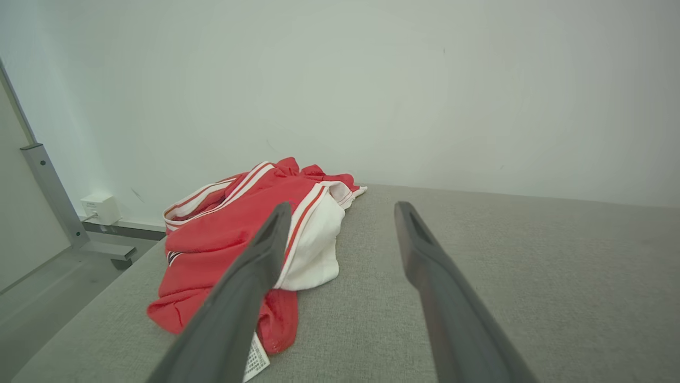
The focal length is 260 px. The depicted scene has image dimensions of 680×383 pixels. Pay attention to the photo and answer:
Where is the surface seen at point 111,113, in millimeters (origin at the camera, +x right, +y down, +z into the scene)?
(-637, -249, 690)

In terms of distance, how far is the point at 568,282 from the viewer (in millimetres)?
266

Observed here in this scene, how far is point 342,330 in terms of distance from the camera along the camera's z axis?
0.736ft

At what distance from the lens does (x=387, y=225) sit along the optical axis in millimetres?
355

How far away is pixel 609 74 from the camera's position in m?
0.510

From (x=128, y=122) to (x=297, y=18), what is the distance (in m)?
0.546

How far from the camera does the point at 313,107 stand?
0.617 m

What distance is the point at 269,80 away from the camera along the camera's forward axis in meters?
0.604

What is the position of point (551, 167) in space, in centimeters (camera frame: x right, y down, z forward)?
(50.4, -8.4, 60.3)

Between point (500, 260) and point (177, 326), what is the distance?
1.089 feet

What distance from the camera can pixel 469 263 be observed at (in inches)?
11.35

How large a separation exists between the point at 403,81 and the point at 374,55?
84mm

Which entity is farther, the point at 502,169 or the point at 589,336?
the point at 502,169

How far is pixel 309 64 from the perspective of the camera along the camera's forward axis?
580mm

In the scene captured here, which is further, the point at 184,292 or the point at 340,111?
the point at 340,111

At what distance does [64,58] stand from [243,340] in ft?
3.310

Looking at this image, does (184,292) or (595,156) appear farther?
(595,156)

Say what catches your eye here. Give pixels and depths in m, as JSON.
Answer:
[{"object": "small white box", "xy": [100, 209], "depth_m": 0.781}, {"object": "garment", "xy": [229, 240], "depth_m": 0.232}, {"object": "metal post", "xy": [52, 196], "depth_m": 0.650}]
